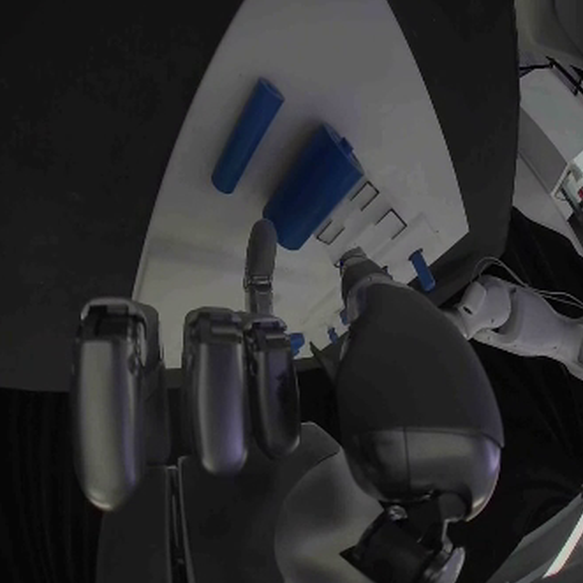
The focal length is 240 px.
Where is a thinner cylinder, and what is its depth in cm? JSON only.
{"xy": [247, 138], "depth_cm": 10.1}
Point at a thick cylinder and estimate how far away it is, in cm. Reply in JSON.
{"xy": [314, 187], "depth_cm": 12.3}
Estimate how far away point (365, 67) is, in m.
0.106
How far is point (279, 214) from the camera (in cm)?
13.8
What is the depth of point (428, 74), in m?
0.117
